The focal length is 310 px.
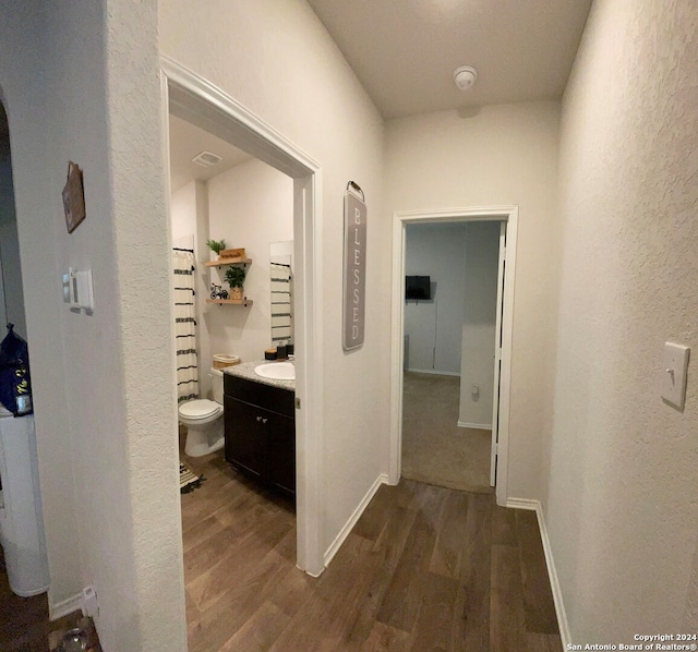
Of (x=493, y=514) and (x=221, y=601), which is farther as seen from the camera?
(x=493, y=514)

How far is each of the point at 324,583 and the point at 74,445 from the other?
1.30 m

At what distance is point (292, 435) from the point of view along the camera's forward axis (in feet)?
6.29

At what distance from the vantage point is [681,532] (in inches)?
22.2

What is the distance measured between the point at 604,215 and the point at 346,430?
1556 millimetres

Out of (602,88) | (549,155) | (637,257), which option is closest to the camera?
(637,257)

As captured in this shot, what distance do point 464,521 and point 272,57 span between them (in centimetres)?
266

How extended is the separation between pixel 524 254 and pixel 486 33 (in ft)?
3.97

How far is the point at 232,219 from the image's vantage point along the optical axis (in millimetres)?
3078

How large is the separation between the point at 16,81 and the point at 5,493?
68.2 inches

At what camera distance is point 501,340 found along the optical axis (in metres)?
2.21

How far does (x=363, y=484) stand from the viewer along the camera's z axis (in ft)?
6.98

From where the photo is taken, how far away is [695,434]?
21.2 inches

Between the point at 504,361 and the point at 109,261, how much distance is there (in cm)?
223

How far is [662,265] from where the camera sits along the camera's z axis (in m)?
0.67

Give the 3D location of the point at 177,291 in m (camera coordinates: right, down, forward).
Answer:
(-1.77, -0.35, 3.17)

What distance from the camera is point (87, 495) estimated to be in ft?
3.45

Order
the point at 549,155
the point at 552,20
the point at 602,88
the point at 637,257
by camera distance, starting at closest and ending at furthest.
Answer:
the point at 637,257, the point at 602,88, the point at 552,20, the point at 549,155

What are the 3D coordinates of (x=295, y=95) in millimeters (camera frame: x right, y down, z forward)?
(-230, -983, 1316)

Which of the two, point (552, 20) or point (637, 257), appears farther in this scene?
point (552, 20)

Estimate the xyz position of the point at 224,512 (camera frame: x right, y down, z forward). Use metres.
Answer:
(-0.82, 1.23, 2.04)

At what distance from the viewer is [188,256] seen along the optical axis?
10.7 feet

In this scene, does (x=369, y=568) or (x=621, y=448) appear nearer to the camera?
(x=621, y=448)
